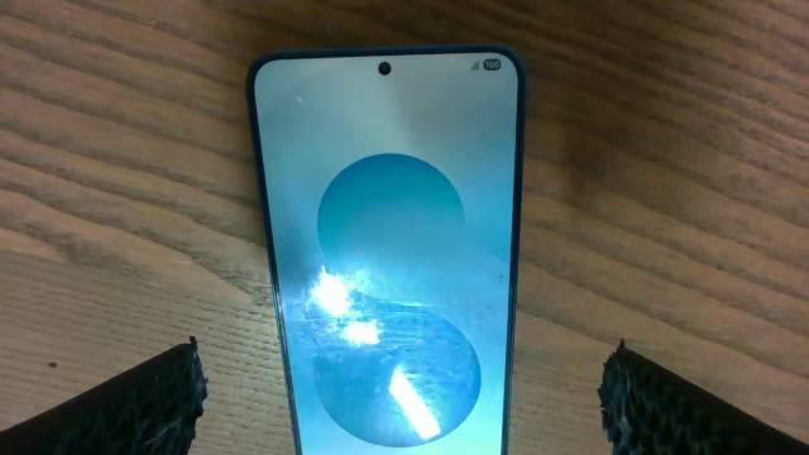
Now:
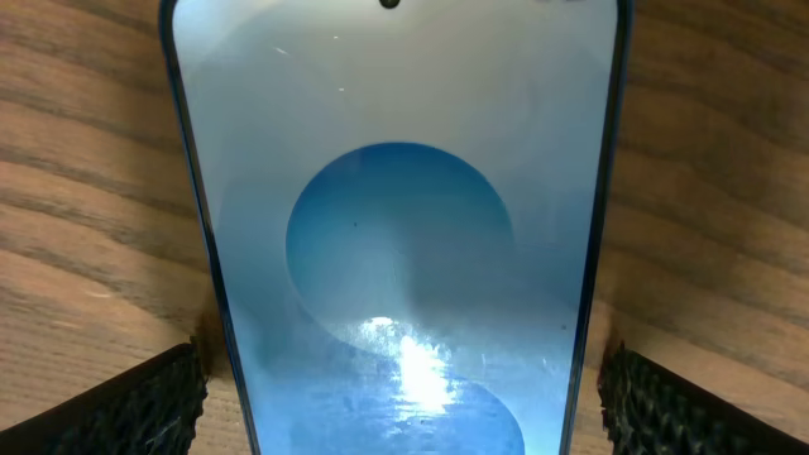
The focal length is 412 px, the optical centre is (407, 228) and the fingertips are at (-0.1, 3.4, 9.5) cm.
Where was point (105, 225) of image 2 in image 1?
[192, 212]
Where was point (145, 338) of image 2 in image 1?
[211, 294]
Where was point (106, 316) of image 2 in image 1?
[185, 278]
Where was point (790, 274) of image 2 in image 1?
[655, 242]
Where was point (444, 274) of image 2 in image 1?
[420, 241]
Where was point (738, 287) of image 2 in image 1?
[621, 252]
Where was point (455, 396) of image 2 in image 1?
[430, 329]
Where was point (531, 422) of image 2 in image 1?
[484, 350]
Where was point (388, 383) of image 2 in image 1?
[383, 320]
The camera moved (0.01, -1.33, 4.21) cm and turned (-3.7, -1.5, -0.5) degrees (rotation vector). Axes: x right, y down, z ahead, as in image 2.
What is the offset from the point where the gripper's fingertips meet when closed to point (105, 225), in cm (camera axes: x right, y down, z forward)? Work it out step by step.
Same point in image 1: (192, 212)
Lens distortion: small
Without the rotation = (192, 212) rotated by (3.7, 1.5, 0.5) degrees = (205, 184)
Parallax in x = 205 - 105 = 100 px
Pixels from centre = 205 - 407 = -202 px
Depth = (focal length × move right - pixels from centre × move ahead) / parallax = (412 × 0.01 - (-202) × 4.21) / 100 = (4.12 - (-850.42)) / 100 = 854.54 / 100 = 8.5 cm
Right of the camera = (x - centre x) × depth / focal length = (105 - 407) × 8.5 / 412 = -6.2 cm
Down from the camera = (y - centre y) × depth / focal length = (225 - 228) × 8.5 / 412 = -0.1 cm
From the fingertips = (right, down, depth) - fingertips = (-6.2, -0.1, 8.5) - (-0.1, 3.4, 9.5) = (-6.1, -3.5, -1.0) cm
Between the fingers? no
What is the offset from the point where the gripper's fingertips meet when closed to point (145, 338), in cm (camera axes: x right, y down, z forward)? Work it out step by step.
Same point in image 1: (211, 294)
Lens distortion: small
Without the rotation = (211, 294) rotated by (3.7, 1.5, 0.5) degrees = (225, 265)
Parallax in x = 225 - 145 = 80 px
Pixels from centre = 225 - 407 = -182 px
Depth = (focal length × move right - pixels from centre × move ahead) / parallax = (412 × 0.01 - (-182) × 4.21) / 80 = (4.12 - (-766.22)) / 80 = 770.34 / 80 = 9.6 cm
Right of the camera = (x - centre x) × depth / focal length = (145 - 407) × 9.6 / 412 = -6.1 cm
Down from the camera = (y - centre y) × depth / focal length = (338 - 228) × 9.6 / 412 = 2.6 cm
From the fingertips = (right, down, depth) - fingertips = (-6.1, 2.6, 9.6) - (-0.1, 3.4, 9.5) = (-6.0, -0.8, 0.1) cm
Between the fingers? no
